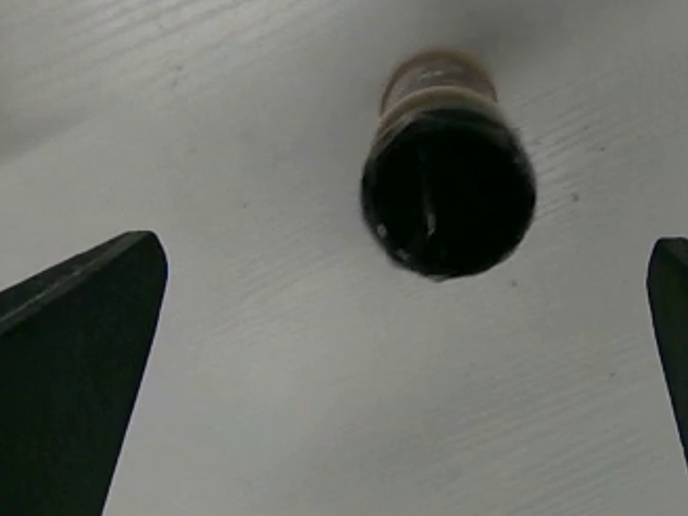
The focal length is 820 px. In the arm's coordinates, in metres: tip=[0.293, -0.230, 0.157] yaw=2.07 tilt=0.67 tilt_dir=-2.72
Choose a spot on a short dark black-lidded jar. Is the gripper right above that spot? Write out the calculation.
Short dark black-lidded jar: pixel (447, 181)
Where the gripper would land: (403, 205)
Error right in the picture ≈ 0.010 m
Error up in the picture ≈ 0.005 m
Picture right, in the arm's axes = (cos(yaw), sin(yaw)) = (cos(2.07), sin(2.07)) = (-0.479, 0.878)
Picture up, in the arm's axes = (-sin(yaw), cos(yaw)) = (-0.878, -0.479)
Move = error right × picture right + error up × picture up = 0.010 × (-0.479, 0.878) + 0.005 × (-0.878, -0.479) = (-0.009, 0.006) m
Goal = tip + move = (0.293, -0.230) + (-0.009, 0.006) = (0.284, -0.224) m
Distance to move = √((-0.009)² + 0.006²) = 0.011 m
Lined up (within 0.02 m)? 0.011 < 0.02, so yes
